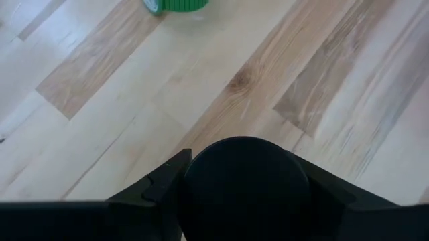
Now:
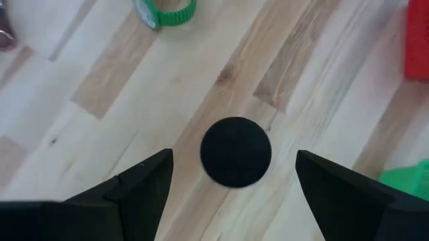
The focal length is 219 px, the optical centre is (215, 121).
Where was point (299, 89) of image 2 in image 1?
[334, 108]
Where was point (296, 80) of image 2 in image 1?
[331, 96]
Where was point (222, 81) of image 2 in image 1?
[235, 87]
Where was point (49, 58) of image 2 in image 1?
[19, 35]
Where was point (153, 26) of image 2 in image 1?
[155, 10]
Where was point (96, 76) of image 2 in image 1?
[75, 63]
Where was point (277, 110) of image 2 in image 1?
[304, 132]
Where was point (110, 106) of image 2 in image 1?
[85, 102]
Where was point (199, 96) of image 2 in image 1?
[203, 102]
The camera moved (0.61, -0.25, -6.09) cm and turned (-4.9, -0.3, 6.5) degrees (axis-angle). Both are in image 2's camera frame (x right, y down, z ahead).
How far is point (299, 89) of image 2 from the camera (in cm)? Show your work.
In image 1: (334, 108)
Lens distortion: small
Corrected for the turn = (334, 108) rotated by (4.9, 0.3, -6.5) degrees = (334, 75)
Disparity in x = 334 - 299 = 35 px
Pixels from centre = 334 - 215 = 119 px
Depth = (focal length * move right - pixels from centre * move ahead) / disparity = (219 * 0.61 - 119 * (-6.09)) / 35 = (133.59 - (-724.71)) / 35 = 858.3 / 35 = 24.5 cm
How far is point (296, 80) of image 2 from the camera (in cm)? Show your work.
In image 1: (331, 96)
Lens distortion: small
Corrected for the turn = (331, 96) rotated by (4.9, 0.3, -6.5) degrees = (330, 63)
Disparity in x = 330 - 296 = 34 px
Pixels from centre = 330 - 215 = 115 px
Depth = (focal length * move right - pixels from centre * move ahead) / disparity = (219 * 0.61 - 115 * (-6.09)) / 34 = (133.59 - (-700.35)) / 34 = 833.94 / 34 = 24.5 cm
